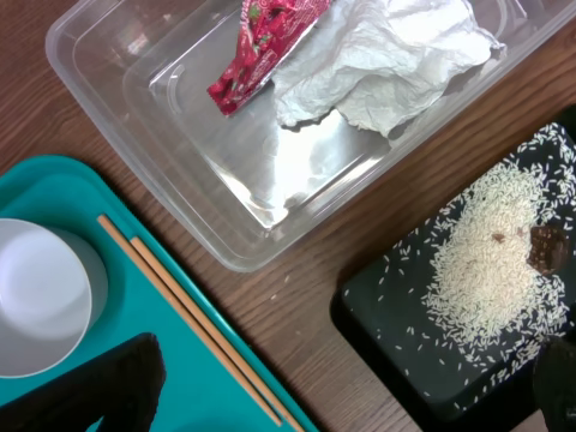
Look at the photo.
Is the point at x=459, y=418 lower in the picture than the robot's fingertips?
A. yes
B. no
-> A
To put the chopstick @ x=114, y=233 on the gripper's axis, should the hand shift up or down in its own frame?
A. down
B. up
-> A
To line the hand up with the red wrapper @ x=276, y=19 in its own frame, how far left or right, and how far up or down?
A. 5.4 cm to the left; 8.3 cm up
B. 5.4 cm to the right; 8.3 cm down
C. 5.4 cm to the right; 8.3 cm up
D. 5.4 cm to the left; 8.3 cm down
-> A
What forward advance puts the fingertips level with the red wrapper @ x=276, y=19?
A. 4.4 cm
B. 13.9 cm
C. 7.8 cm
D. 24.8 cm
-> D
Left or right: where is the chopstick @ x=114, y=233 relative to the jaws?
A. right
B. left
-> B
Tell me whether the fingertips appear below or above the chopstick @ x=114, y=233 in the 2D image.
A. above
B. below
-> B
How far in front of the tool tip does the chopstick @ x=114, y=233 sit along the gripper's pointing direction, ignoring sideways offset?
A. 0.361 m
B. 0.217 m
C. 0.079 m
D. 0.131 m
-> B
